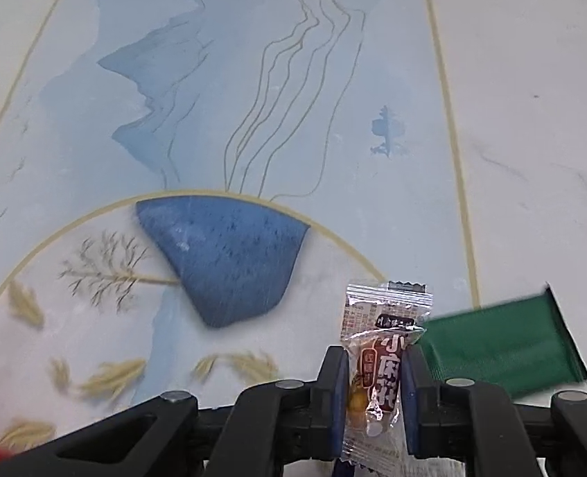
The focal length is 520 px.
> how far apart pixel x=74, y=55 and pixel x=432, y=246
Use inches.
Roughly 10.6 inches.
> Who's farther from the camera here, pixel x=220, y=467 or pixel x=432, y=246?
Pixel x=432, y=246.
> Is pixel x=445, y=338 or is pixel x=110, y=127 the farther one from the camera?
Pixel x=110, y=127.
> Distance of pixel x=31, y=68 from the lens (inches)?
Roughly 12.6 inches.
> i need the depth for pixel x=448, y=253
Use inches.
Roughly 10.2 inches.
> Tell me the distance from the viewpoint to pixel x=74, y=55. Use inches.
Roughly 12.7 inches.
